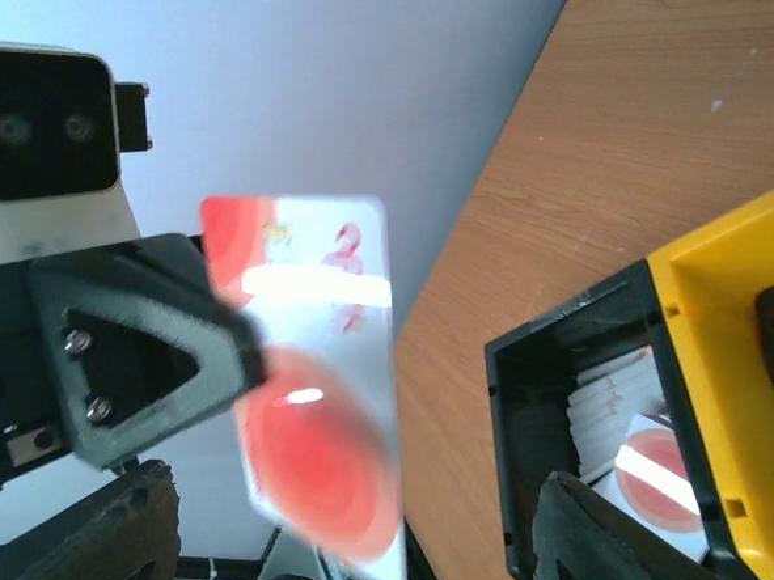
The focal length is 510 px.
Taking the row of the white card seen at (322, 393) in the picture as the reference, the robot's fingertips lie below it.
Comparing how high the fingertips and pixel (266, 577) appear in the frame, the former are higher.
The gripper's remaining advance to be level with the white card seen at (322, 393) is 1.2cm.
